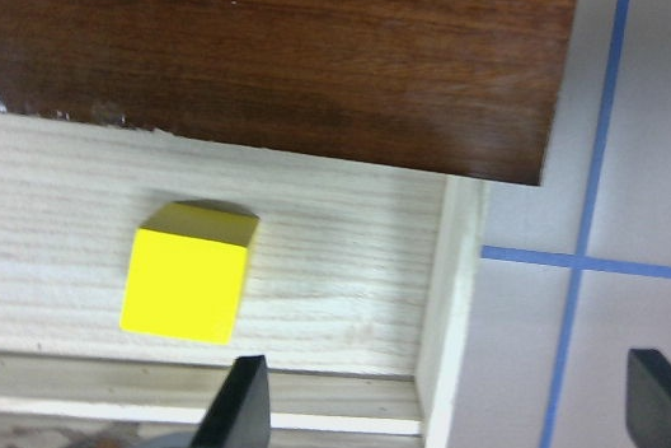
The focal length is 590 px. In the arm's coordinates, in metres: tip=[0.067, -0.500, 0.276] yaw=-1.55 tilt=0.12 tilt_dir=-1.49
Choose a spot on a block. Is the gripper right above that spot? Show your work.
Block: pixel (192, 247)
Going straight down, the gripper lands at: (386, 230)
Gap right in the image ≈ -0.094 m
Gap up in the image ≈ 0.004 m
Image right, in the arm's axes = (cos(yaw), sin(yaw)) = (cos(-1.55), sin(-1.55)) = (0.021, -1.000)
Image up, in the arm's axes = (-sin(yaw), cos(yaw)) = (1.000, 0.021)
Move = gap right × image right + gap up × image up = -0.094 × (0.021, -1.000) + 0.004 × (1.000, 0.021) = (0.002, 0.094) m
Goal = tip + move = (0.067, -0.500) + (0.002, 0.094) = (0.069, -0.406) m
Distance to move = √(0.002² + 0.094²) = 0.094 m
Lined up (within 0.02 m)? 0.094 ≥ 0.02, so no
